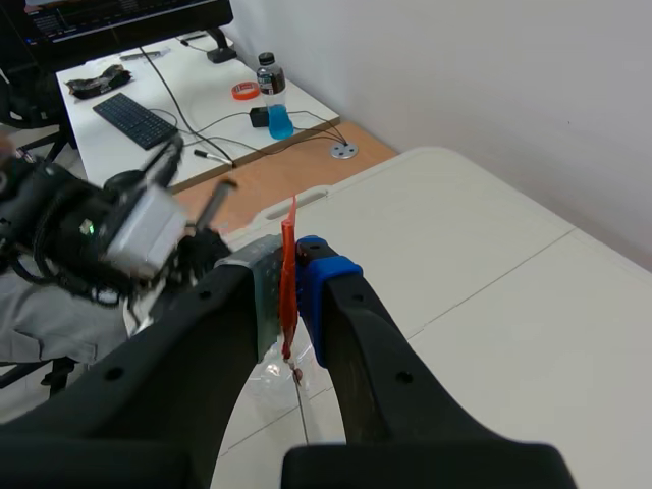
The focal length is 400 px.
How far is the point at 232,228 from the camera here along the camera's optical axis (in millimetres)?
901

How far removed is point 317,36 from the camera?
1.12 metres

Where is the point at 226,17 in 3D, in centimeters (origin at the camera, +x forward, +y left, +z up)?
(133.9, 35.7, 76.3)

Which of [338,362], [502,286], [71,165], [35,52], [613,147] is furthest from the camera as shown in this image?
[71,165]

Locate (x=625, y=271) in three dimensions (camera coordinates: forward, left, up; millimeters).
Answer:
(460, -343, -34)

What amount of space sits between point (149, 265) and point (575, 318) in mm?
424

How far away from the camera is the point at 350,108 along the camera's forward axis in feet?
3.72

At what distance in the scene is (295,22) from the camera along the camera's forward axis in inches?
46.61

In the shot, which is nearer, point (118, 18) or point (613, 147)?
point (613, 147)

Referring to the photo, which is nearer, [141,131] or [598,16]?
[598,16]

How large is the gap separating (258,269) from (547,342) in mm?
403

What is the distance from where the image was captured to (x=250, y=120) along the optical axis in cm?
121.0

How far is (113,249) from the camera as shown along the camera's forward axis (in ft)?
0.79

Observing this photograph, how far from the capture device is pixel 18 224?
25.8 cm

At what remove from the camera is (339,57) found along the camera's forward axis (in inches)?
41.87

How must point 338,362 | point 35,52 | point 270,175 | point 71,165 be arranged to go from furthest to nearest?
1. point 71,165
2. point 35,52
3. point 270,175
4. point 338,362

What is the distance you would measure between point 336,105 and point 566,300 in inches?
36.33

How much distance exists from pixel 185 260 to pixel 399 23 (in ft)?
2.42

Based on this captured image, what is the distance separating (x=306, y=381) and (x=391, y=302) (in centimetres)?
13.4

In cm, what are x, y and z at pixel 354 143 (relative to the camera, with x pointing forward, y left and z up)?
(108.8, -6.1, 27.1)

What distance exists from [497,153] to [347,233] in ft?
1.22

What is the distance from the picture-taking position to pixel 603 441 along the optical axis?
0.34m
